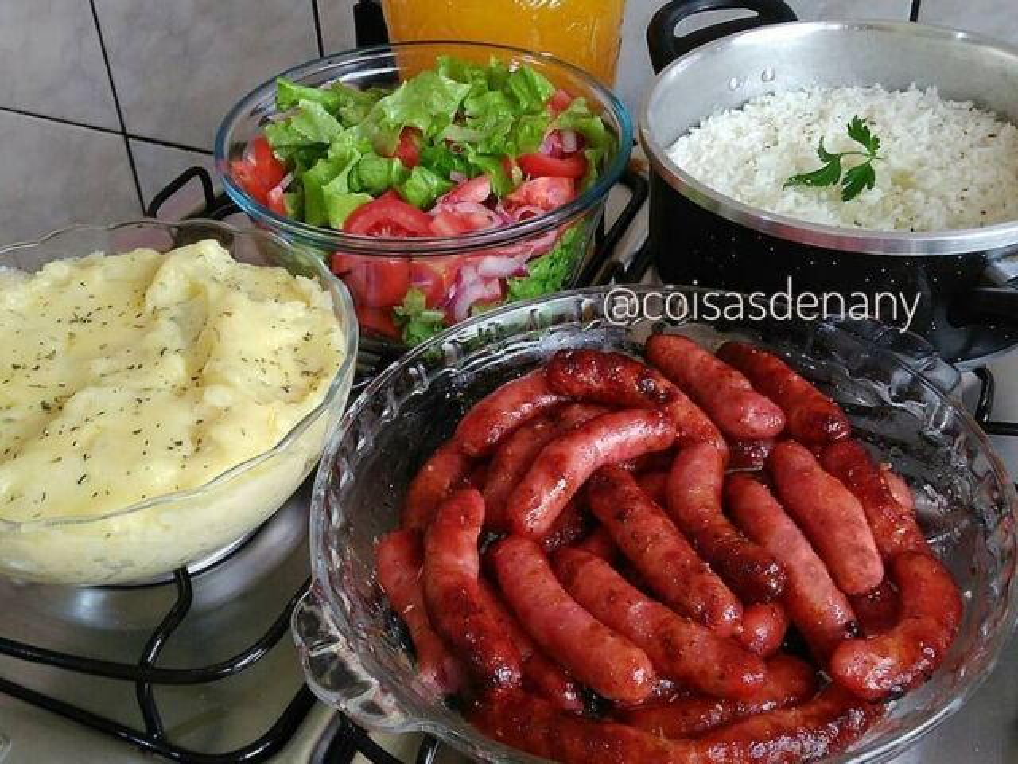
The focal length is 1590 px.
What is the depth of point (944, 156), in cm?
94.9
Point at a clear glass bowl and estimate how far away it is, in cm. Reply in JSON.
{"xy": [425, 249], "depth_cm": 87.5}
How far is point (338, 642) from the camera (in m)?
0.720
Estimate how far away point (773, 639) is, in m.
0.724
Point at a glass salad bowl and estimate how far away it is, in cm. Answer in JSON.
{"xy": [431, 252], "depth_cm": 87.7}
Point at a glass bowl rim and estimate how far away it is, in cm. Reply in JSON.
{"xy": [423, 241], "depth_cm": 87.3}
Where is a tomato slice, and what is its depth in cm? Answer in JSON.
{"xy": [388, 218], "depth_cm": 90.3}
